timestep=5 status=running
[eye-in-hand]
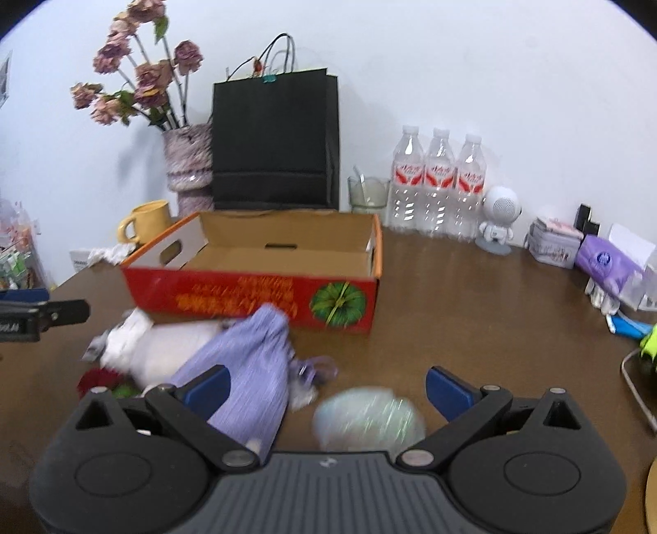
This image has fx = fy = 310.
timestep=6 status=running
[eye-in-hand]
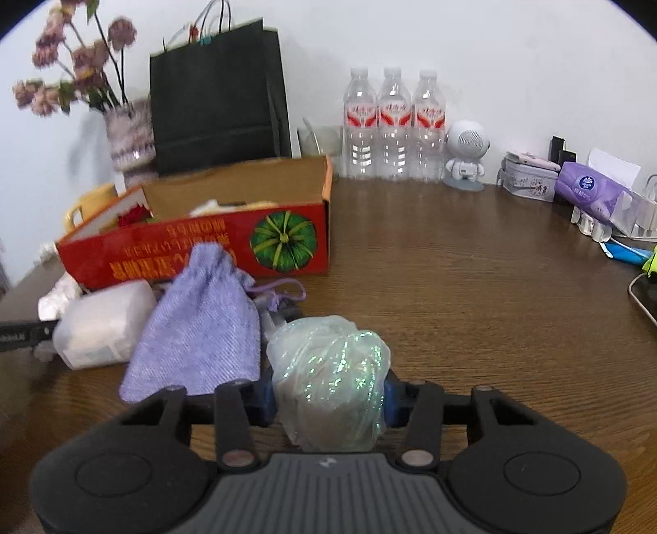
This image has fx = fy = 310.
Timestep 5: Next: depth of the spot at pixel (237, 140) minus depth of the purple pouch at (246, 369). 28.0 cm more distance.
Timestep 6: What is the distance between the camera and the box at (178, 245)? That's 25.5 cm.
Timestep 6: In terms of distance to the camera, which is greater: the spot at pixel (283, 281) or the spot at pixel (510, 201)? Farther: the spot at pixel (510, 201)
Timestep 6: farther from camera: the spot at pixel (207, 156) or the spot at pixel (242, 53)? The spot at pixel (207, 156) is farther.
